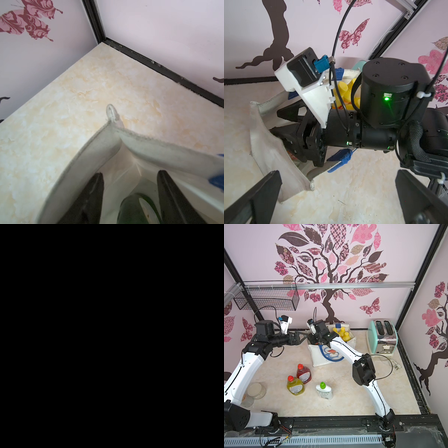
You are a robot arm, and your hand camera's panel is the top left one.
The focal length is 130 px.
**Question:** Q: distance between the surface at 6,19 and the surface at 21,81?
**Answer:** Approximately 17.2 centimeters.

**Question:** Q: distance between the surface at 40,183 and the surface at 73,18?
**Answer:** Approximately 48.7 centimeters.

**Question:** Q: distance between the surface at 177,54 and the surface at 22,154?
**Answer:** Approximately 49.7 centimeters.

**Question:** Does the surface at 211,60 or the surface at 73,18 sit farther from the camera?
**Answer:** The surface at 73,18.

